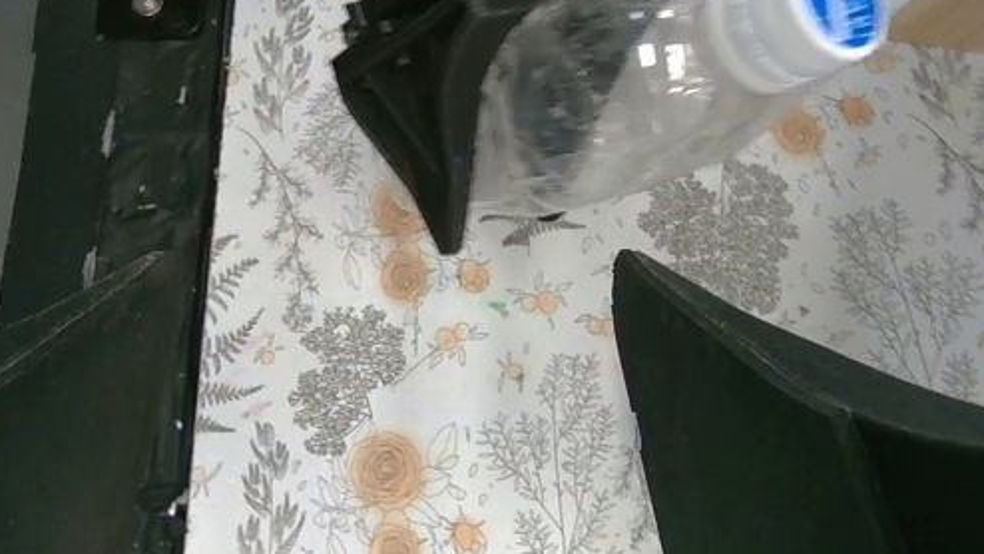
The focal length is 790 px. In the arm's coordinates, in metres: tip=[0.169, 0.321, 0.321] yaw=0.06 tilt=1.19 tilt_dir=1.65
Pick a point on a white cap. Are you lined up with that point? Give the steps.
White cap: at (797, 12)
Going straight down, the gripper lands at: (424, 374)
Gap right in the image ≈ 0.082 m
Gap up in the image ≈ 0.052 m
Image right, in the arm's axes = (cos(yaw), sin(yaw)) = (cos(0.06), sin(0.06)) = (0.998, 0.060)
Image up, in the arm's axes = (-sin(yaw), cos(yaw)) = (-0.060, 0.998)
Move = gap right · image right + gap up · image up = 0.082 · (0.998, 0.060) + 0.052 · (-0.060, 0.998) = (0.079, 0.057) m
New position = tip + move = (0.169, 0.321) + (0.079, 0.057) = (0.248, 0.378) m
Length of the move = √(0.079² + 0.057²) = 0.097 m
Lined up (within 0.02 m)? 0.097 ≥ 0.02, so no
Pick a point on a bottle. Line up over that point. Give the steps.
Bottle: at (634, 82)
Going straight down, the gripper lands at: (424, 374)
Gap right in the image ≈ 0.057 m
Gap up in the image ≈ 0.054 m
Image right, in the arm's axes = (cos(yaw), sin(yaw)) = (cos(0.06), sin(0.06)) = (0.998, 0.060)
Image up, in the arm's axes = (-sin(yaw), cos(yaw)) = (-0.060, 0.998)
Move = gap right · image right + gap up · image up = 0.057 · (0.998, 0.060) + 0.054 · (-0.060, 0.998) = (0.054, 0.057) m
New position = tip + move = (0.169, 0.321) + (0.054, 0.057) = (0.223, 0.378) m
Length of the move = √(0.054² + 0.057²) = 0.079 m
Lined up before the move (within 0.02 m)? 0.079 ≥ 0.02, so no
